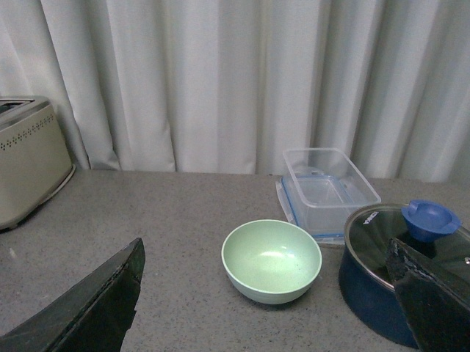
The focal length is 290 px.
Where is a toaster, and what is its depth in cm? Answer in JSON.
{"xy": [37, 166], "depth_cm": 56.0}
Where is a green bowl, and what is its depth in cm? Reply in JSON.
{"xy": [272, 258], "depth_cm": 44.4}
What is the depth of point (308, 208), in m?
0.448
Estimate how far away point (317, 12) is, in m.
0.510
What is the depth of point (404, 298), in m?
0.090
